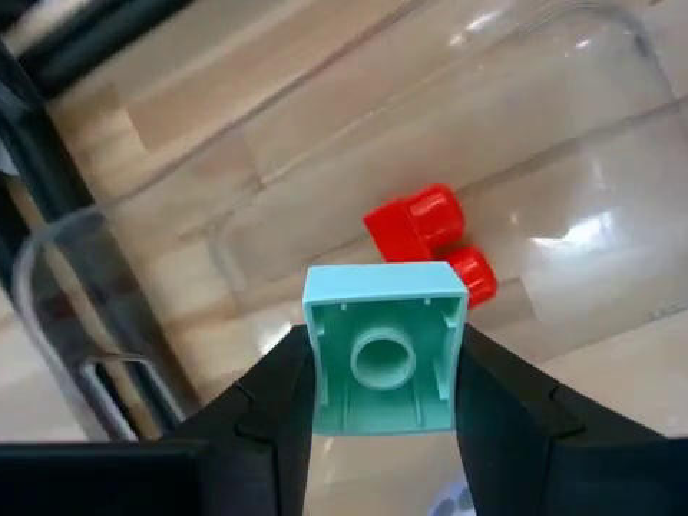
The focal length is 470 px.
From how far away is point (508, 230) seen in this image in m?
0.22

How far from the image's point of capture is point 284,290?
0.834ft

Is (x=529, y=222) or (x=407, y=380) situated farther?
(x=529, y=222)

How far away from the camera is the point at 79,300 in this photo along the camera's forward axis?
269 millimetres

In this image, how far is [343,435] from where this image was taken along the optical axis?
0.10 m

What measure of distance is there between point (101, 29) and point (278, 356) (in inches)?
8.77

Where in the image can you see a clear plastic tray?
(566, 172)

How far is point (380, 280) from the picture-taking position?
3.82 inches

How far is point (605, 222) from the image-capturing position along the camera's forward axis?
0.21 metres

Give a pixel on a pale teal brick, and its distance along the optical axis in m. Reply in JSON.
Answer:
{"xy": [381, 351], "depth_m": 0.099}

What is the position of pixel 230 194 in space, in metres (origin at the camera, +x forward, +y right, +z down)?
(0.248, -0.061, -0.034)

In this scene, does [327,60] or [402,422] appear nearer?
[402,422]

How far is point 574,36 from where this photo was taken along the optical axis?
0.19m

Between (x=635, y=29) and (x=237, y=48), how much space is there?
17.6cm

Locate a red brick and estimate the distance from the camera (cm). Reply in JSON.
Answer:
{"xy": [429, 241], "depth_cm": 19.8}

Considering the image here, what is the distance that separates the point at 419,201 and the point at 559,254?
75 mm

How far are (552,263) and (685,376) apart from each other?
0.08 metres

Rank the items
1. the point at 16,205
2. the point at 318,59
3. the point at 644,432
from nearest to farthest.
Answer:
the point at 644,432 → the point at 318,59 → the point at 16,205

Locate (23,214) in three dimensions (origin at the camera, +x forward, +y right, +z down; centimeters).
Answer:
(26.7, -18.7, -2.6)

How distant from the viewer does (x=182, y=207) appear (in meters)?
0.26
